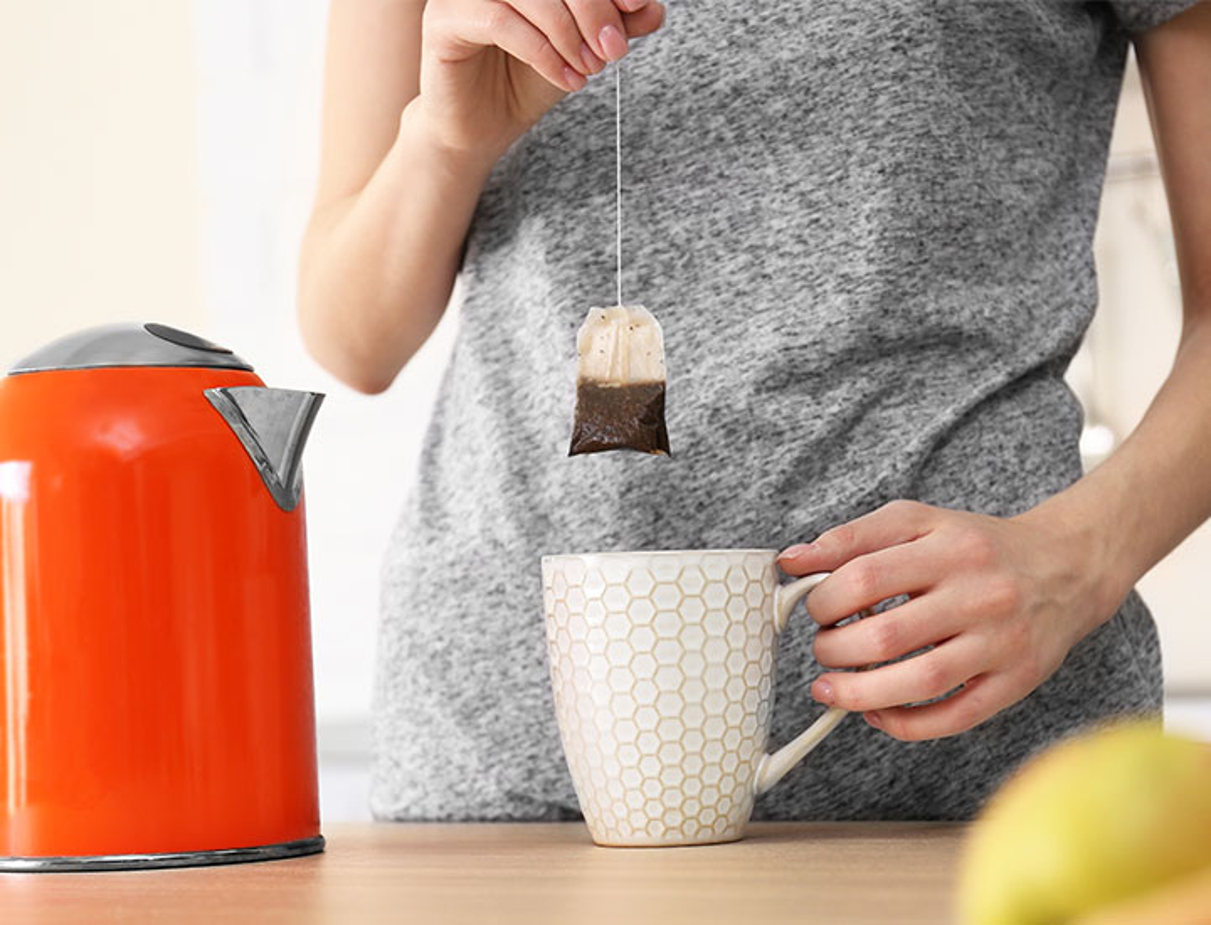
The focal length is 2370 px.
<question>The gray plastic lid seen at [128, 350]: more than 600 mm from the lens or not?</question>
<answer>Yep</answer>
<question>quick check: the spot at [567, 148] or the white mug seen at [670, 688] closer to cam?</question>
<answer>The white mug seen at [670, 688]</answer>
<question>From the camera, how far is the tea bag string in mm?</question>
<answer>Approx. 1041 mm</answer>
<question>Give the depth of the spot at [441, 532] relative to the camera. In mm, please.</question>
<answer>Approx. 1180 mm</answer>
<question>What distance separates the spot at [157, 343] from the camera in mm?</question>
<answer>Approx. 955 mm</answer>
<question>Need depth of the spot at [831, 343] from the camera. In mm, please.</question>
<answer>Approx. 1101 mm</answer>
